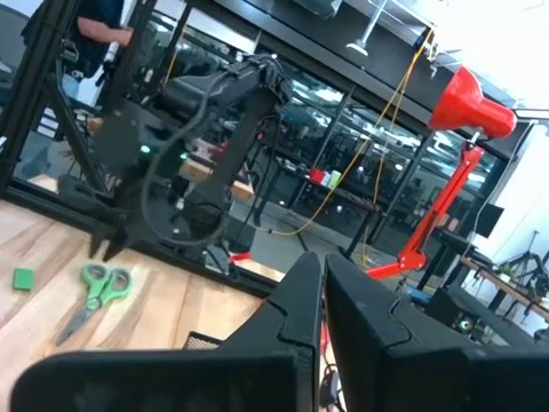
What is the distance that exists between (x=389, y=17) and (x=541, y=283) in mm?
3148

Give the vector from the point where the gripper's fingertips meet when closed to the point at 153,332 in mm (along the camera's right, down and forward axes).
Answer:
(-184, 157, 420)

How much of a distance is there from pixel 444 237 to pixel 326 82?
6.911ft

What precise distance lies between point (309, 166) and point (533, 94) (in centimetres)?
254.9

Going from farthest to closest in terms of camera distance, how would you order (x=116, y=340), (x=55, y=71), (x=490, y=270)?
(x=490, y=270) > (x=55, y=71) > (x=116, y=340)

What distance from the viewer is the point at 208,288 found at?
0.713m

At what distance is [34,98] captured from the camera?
64.6 centimetres

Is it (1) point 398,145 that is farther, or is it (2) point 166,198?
(1) point 398,145

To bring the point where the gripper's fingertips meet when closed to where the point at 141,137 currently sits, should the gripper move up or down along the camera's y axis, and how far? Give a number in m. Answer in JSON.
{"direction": "up", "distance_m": 0.095}

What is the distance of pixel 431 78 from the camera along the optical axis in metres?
4.250

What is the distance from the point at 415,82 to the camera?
4.249 meters

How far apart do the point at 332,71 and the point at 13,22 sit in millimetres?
2896

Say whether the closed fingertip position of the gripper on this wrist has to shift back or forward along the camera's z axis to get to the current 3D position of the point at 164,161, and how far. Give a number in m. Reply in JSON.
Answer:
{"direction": "forward", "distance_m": 0.366}

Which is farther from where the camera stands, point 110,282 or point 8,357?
point 110,282

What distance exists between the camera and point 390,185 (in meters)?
4.416

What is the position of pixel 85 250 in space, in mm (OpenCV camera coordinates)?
(-317, 74, 643)

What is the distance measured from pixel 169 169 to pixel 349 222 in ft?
13.533

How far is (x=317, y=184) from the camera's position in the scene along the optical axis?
4370 mm

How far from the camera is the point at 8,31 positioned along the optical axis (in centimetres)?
262.2

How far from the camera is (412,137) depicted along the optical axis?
14.242ft

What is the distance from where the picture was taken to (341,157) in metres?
4.330

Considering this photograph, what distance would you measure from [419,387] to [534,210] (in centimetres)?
490.2

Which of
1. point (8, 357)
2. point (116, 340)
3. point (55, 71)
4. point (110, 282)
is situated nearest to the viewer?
point (8, 357)

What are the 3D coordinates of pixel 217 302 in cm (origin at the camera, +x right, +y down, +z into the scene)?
(-10.1, 17.4, 67.9)

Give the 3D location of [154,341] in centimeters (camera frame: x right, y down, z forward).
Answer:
(-16.0, 18.3, 51.2)

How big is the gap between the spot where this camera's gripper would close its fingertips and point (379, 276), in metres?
0.636

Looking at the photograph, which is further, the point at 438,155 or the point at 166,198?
the point at 438,155
